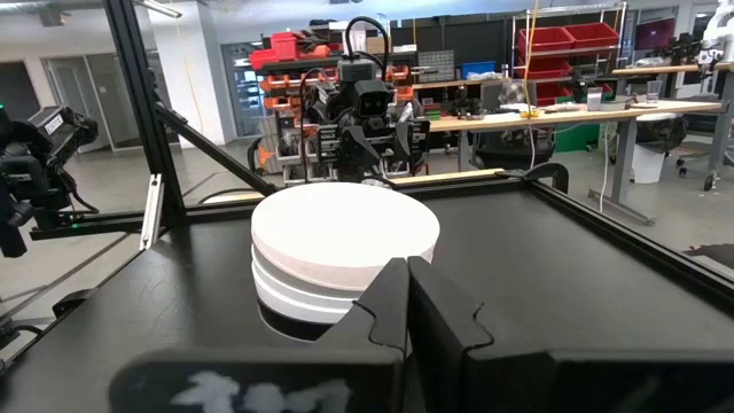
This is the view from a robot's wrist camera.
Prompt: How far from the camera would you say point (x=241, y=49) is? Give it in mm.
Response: It's about 4948 mm away.

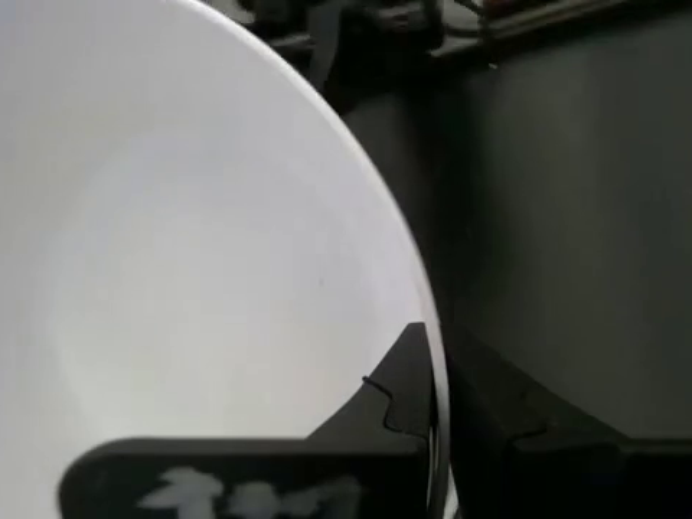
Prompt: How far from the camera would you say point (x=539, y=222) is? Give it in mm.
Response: It's about 359 mm away.

